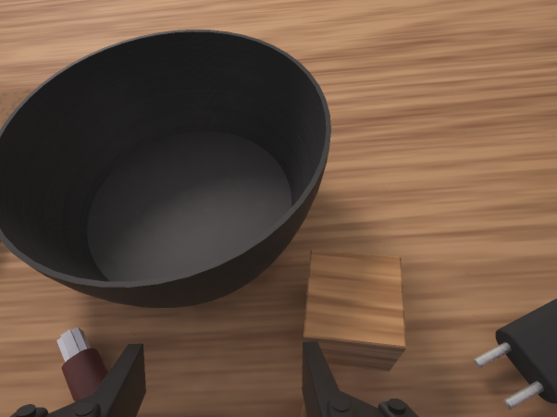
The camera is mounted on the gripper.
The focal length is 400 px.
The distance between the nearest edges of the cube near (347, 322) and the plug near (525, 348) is 37 millimeters.
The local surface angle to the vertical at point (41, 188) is 15 deg.
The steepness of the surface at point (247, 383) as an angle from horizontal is 0 deg.
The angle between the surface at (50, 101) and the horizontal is 84 deg.
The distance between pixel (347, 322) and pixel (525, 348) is 85 millimeters.
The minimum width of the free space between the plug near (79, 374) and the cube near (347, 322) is 94 millimeters.
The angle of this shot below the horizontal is 56 deg.
